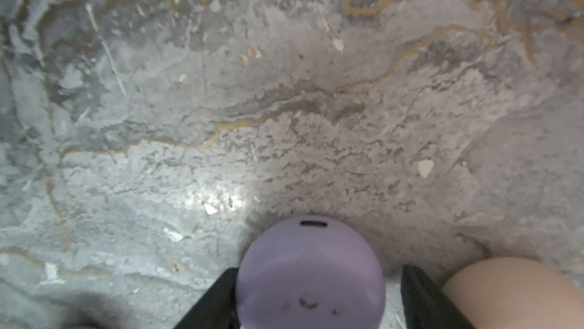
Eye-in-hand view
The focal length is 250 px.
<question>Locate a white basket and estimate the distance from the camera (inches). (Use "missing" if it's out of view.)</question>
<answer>missing</answer>
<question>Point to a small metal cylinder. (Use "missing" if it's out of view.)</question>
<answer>missing</answer>
<question>State the distance between the gripper fingertips and the lilac case near (x=311, y=289). (Use "missing" if it's out of view.)</question>
<answer>~0.9 in</answer>
